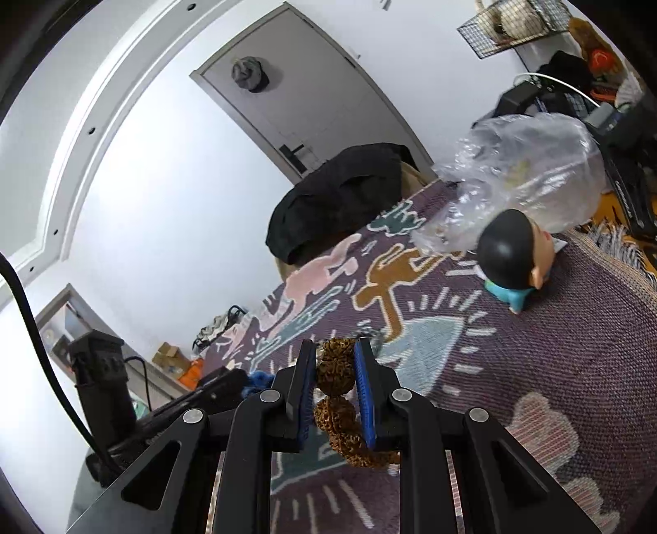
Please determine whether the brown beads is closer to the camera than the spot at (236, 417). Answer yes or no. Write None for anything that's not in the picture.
no
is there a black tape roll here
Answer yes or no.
no
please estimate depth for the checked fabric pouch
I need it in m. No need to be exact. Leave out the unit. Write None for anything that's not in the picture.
None
